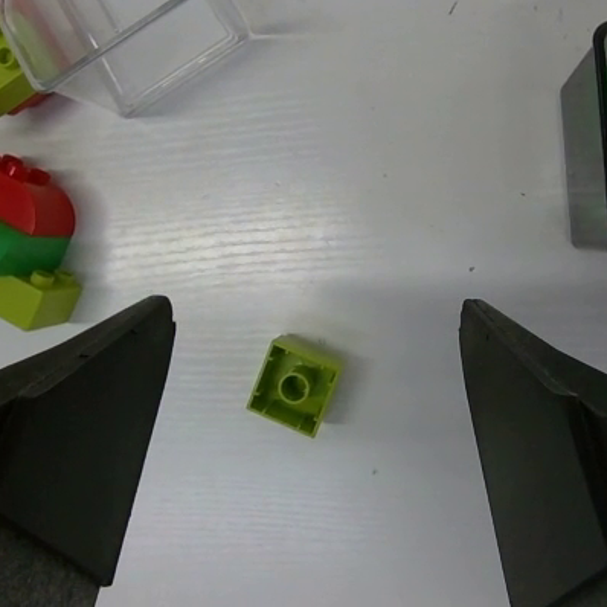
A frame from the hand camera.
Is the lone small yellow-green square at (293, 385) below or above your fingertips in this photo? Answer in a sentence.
The lone small yellow-green square at (293, 385) appears below the fingertips in the photo.

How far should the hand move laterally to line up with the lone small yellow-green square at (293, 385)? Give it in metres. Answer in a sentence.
The left-right offset of the lone small yellow-green square at (293, 385) with respect to the end effector is 0.013 m to the left.

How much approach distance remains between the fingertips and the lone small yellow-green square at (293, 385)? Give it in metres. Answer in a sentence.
Depth-wise, along the approach, the lone small yellow-green square at (293, 385) lies in front of the fingers by 0.037 m.

